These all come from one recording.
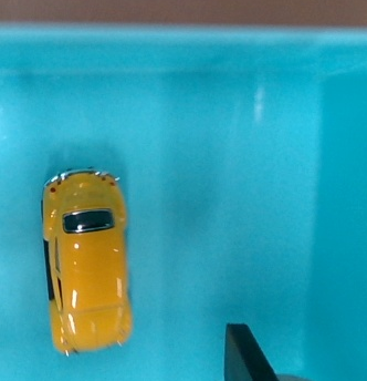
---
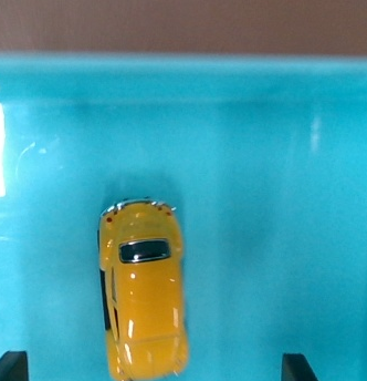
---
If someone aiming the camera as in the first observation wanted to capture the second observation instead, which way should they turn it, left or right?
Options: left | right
left
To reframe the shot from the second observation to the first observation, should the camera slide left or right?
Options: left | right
right
